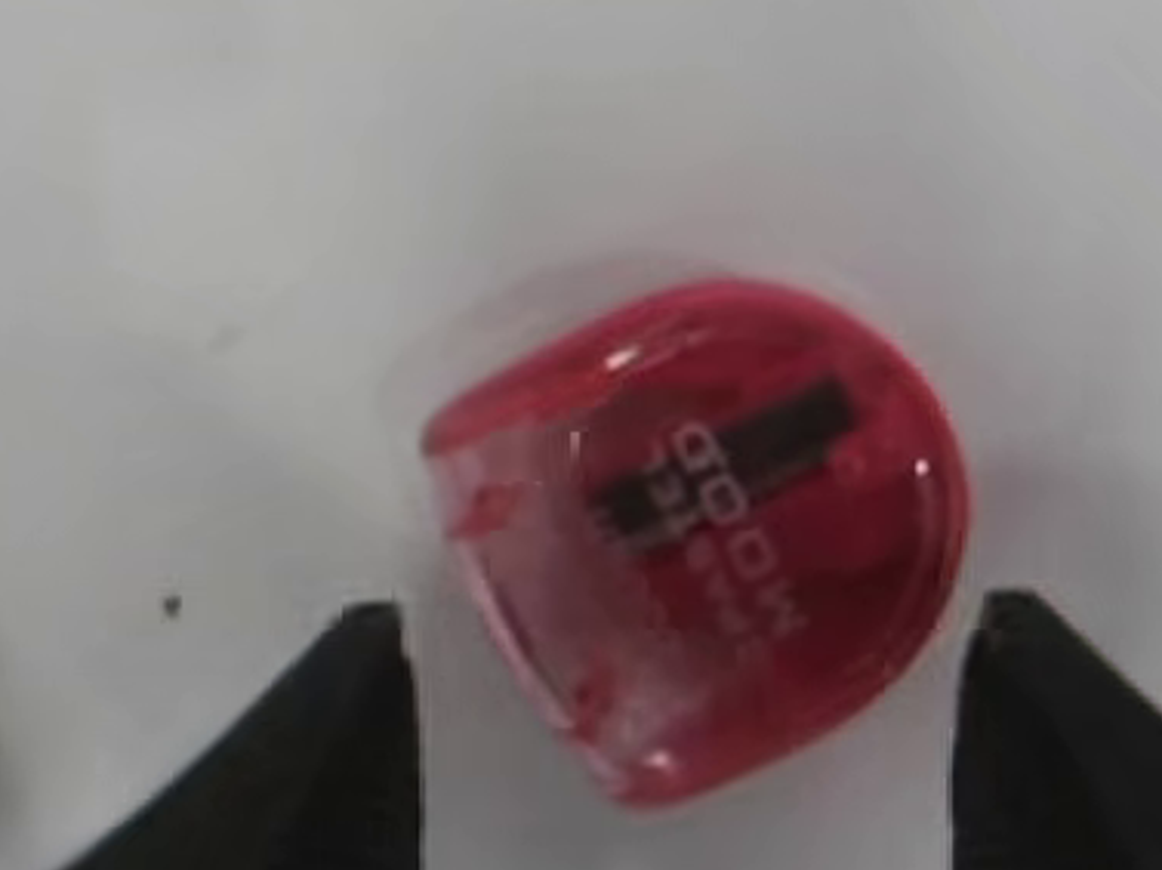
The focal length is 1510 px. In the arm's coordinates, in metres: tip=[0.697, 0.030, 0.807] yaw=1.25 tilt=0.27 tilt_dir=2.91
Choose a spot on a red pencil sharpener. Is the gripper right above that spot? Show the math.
Red pencil sharpener: at (704, 522)
Where the gripper would land: (678, 642)
Error right in the image ≈ 0.002 m
Error up in the image ≈ 0.010 m
Image right, in the arm's axes = (cos(yaw), sin(yaw)) = (cos(1.25), sin(1.25)) = (0.315, 0.949)
Image up, in the arm's axes = (-sin(yaw), cos(yaw)) = (-0.949, 0.315)
Move = error right · image right + error up · image up = 0.002 · (0.315, 0.949) + 0.010 · (-0.949, 0.315) = (-0.009, 0.005) m
New position = tip + move = (0.697, 0.030) + (-0.009, 0.005) = (0.688, 0.035) m
Distance to move = √((-0.009)² + 0.005²) = 0.010 m
Lined up (within 0.02 m)? 0.010 < 0.02, so yes
